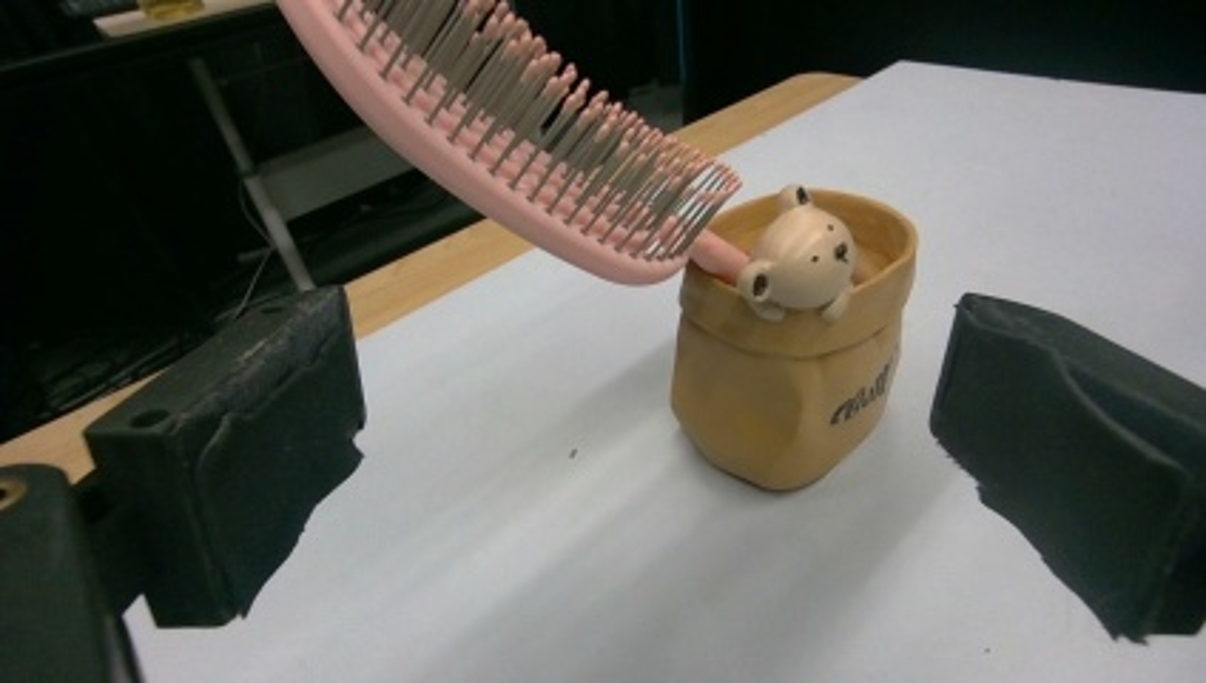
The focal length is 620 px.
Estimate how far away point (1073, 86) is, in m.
0.46
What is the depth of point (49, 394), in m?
1.48
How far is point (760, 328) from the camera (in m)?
0.18
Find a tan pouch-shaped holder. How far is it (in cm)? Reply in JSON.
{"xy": [780, 385], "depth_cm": 18.9}
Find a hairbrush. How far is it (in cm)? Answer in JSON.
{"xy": [453, 81], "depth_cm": 11.5}
